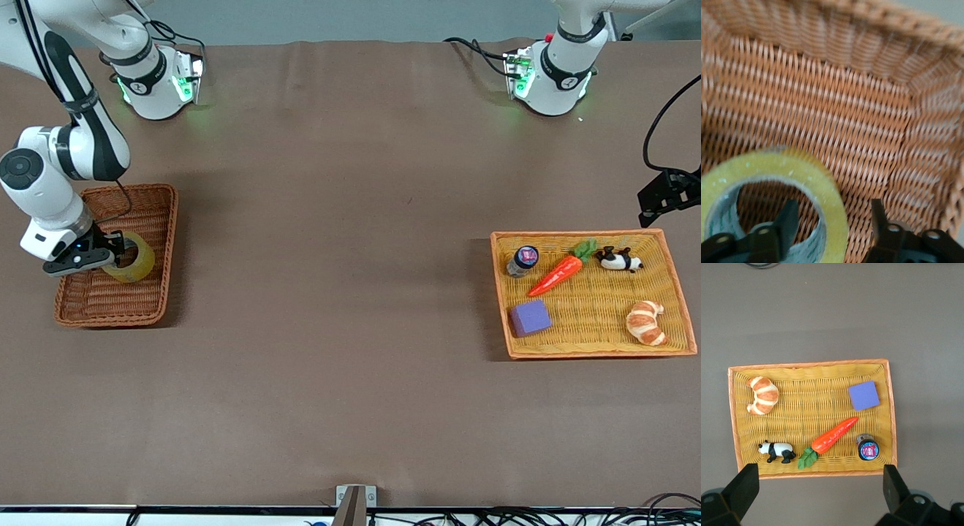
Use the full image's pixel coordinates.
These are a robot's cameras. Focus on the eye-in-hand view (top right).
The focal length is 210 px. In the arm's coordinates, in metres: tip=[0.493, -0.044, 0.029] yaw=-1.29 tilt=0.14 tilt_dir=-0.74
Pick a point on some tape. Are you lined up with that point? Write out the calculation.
Tape: at (831, 192)
Spot straight below the gripper: (834, 209)
Error right in the picture ~ -0.003 m
Error up in the picture ~ 0.021 m
Picture right, in the arm's axes = (cos(yaw), sin(yaw)) = (cos(-1.29), sin(-1.29)) = (0.277, -0.961)
Picture up, in the arm's axes = (-sin(yaw), cos(yaw)) = (0.961, 0.277)
Move = error right * picture right + error up * picture up = -0.003 * (0.277, -0.961) + 0.021 * (0.961, 0.277) = (0.019, 0.009) m
New position = tip + move = (0.493, -0.044) + (0.019, 0.009) = (0.512, -0.035) m
Distance to move = sqrt(0.019**2 + 0.009**2) = 0.021 m
Lined up (within 0.02 m)? 0.021 >= 0.02, so no
